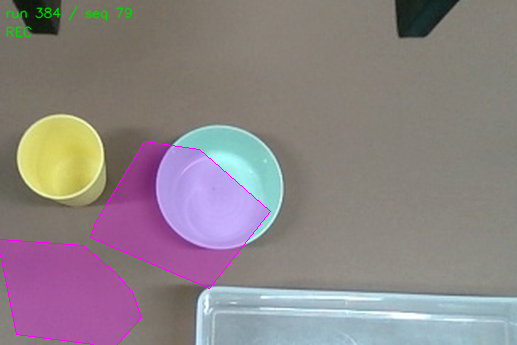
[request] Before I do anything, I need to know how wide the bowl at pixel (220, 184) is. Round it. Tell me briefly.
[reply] Something like 5in.
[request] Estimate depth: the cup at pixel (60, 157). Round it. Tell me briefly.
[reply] The cup at pixel (60, 157) sits about 23in away.
